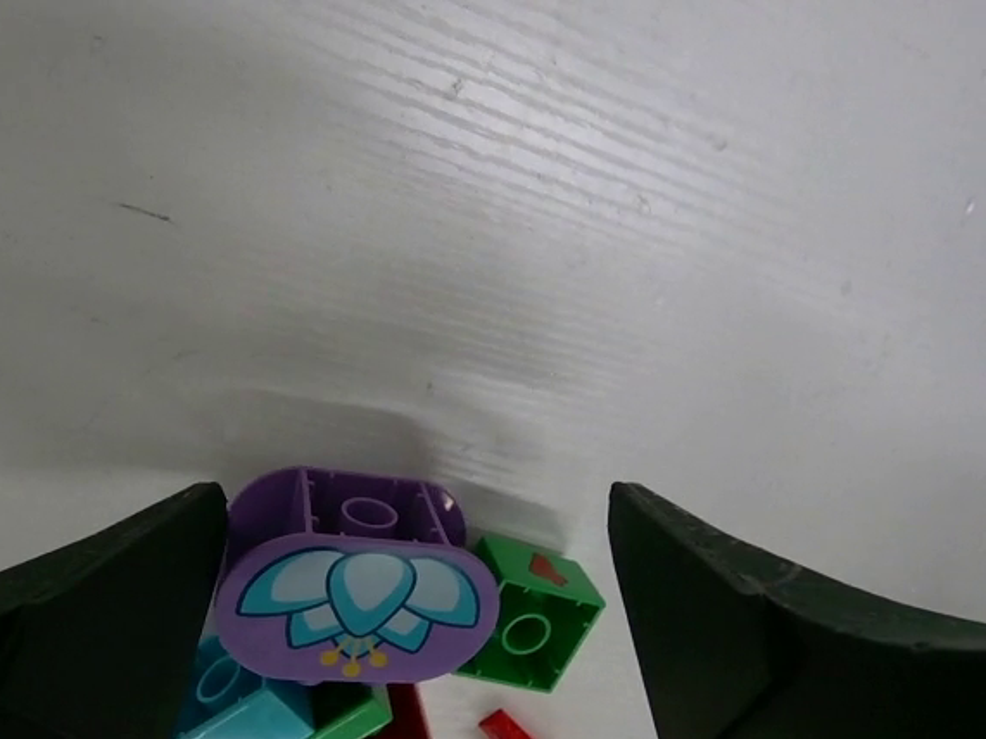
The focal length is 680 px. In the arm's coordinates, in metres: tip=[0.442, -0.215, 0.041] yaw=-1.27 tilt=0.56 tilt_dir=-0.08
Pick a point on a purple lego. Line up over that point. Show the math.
Purple lego: pixel (351, 582)
Going straight down, the gripper lands at: (395, 459)
Offset right in the image ≈ -0.015 m
Offset up in the image ≈ -0.014 m
Image right, in the arm's axes = (cos(yaw), sin(yaw)) = (cos(-1.27), sin(-1.27)) = (0.296, -0.955)
Image up, in the arm's axes = (-sin(yaw), cos(yaw)) = (0.955, 0.296)
Move = offset right × image right + offset up × image up = -0.015 × (0.296, -0.955) + (-0.014) × (0.955, 0.296) = (-0.018, 0.010) m
Target = tip + move = (0.442, -0.215) + (-0.018, 0.010) = (0.424, -0.205) m
Distance to move = √((-0.018)² + 0.010²) = 0.021 m
Lined up before the move (within 0.02 m)? 0.021 ≥ 0.02, so no
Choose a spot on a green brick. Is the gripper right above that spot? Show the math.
Green brick: pixel (549, 600)
Going straight down, the gripper lands at: (395, 459)
Offset right in the image ≈ 0.037 m
Offset up in the image ≈ -0.038 m
Image right, in the arm's axes = (cos(yaw), sin(yaw)) = (cos(-1.27), sin(-1.27)) = (0.296, -0.955)
Image up, in the arm's axes = (-sin(yaw), cos(yaw)) = (0.955, 0.296)
Move = offset right × image right + offset up × image up = 0.037 × (0.296, -0.955) + (-0.038) × (0.955, 0.296) = (-0.025, -0.047) m
Target = tip + move = (0.442, -0.215) + (-0.025, -0.047) = (0.417, -0.262) m
Distance to move = √((-0.025)² + (-0.047)²) = 0.053 m
Lined up (within 0.02 m)? 0.053 ≥ 0.02, so no
